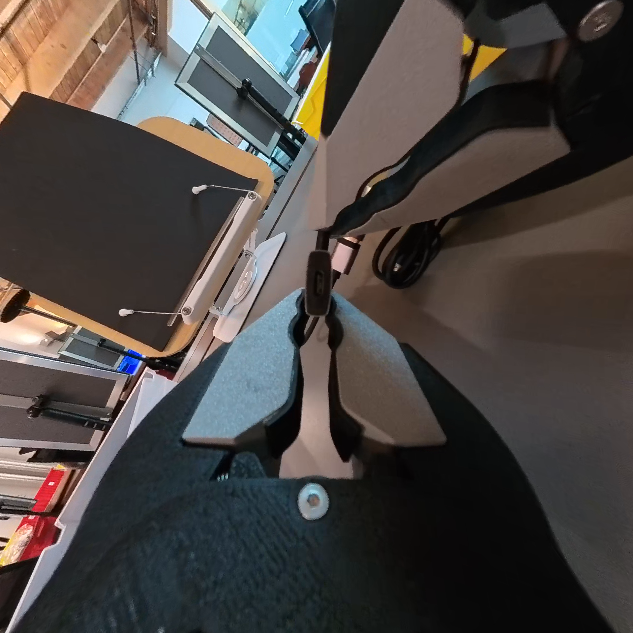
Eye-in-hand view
Please tell me the depth of the hub @ (317, 277) as seen from the camera.
a) 17.2 cm b) 32.6 cm c) 61.7 cm d) 9.1 cm
d)

Please tell me the depth of point (80, 203) as seen from the camera.
a) 23.7 cm b) 14.2 cm c) 39.4 cm d) 8.6 cm
c)

Please tell me the depth of point (393, 117) as seen from the camera.
a) 13.7 cm b) 7.6 cm
b)

